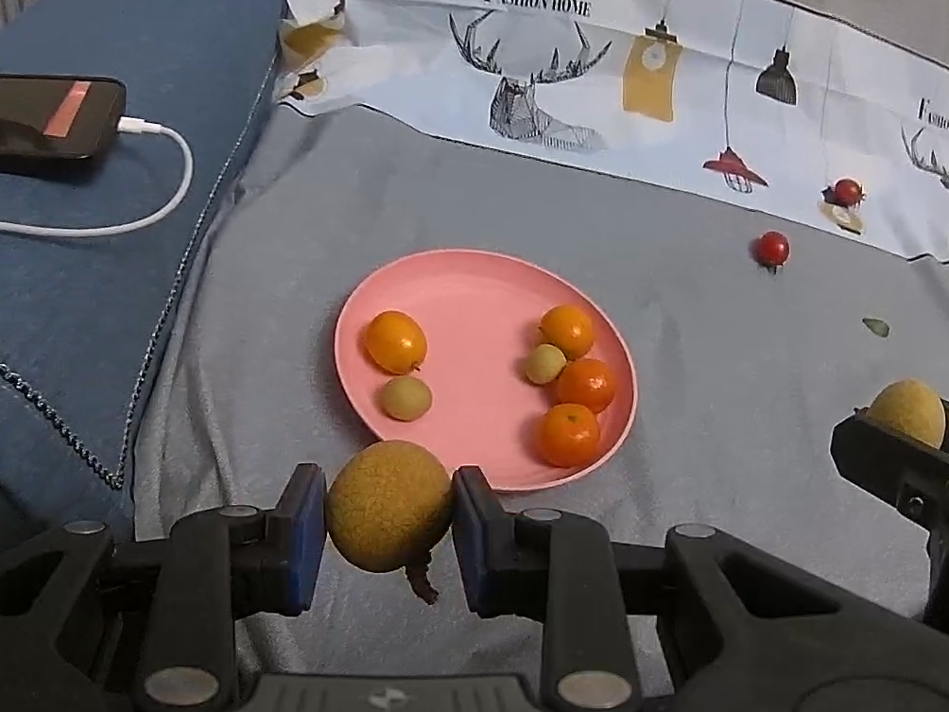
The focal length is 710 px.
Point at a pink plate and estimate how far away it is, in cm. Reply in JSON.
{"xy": [476, 304], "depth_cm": 49.8}
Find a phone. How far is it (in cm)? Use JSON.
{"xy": [20, 125], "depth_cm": 31.8}
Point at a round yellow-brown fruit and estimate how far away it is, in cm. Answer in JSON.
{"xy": [907, 407], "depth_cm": 15.3}
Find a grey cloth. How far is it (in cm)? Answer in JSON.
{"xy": [750, 359], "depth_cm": 50.6}
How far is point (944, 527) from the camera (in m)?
0.113
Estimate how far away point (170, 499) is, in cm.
35.3
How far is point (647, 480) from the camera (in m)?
0.417
